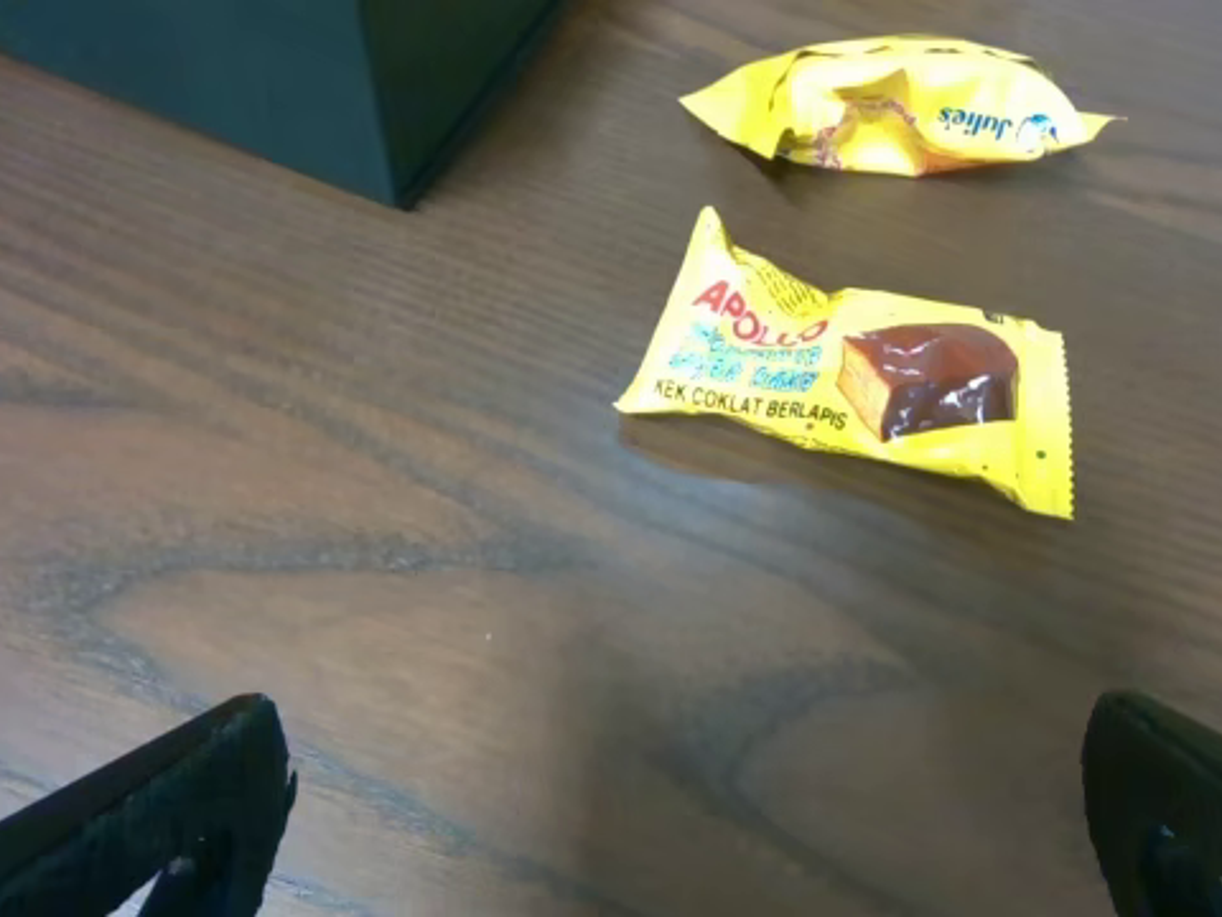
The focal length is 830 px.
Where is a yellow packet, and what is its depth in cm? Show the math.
Location: (902, 380)
Endpoints: (666, 310), (1066, 408)
Apparent span = sqrt((1066 - 666)^2 + (408 - 310)^2) = 412 px
Real span: about 10.2 cm
Depth = focal length * real span / apparent span = 830 * 10.2 / 412 = 20.5 cm
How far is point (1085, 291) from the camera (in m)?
0.251
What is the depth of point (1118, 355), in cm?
24.1
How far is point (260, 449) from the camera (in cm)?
19.1
